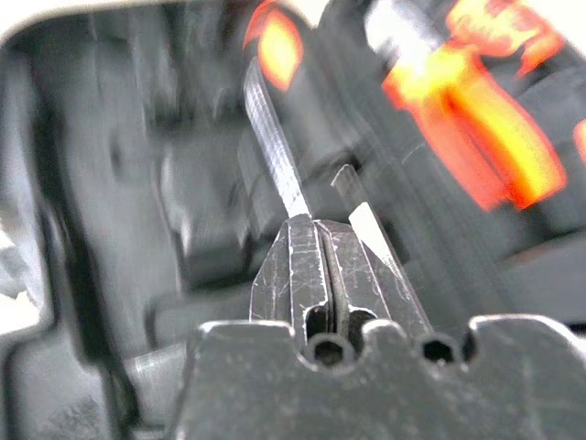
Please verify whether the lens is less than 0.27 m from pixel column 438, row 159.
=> yes
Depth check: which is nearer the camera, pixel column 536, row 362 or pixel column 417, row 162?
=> pixel column 536, row 362
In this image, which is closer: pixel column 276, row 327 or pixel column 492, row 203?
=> pixel column 276, row 327
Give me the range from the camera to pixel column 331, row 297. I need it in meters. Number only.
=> 0.068
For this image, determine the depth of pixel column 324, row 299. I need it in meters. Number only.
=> 0.067
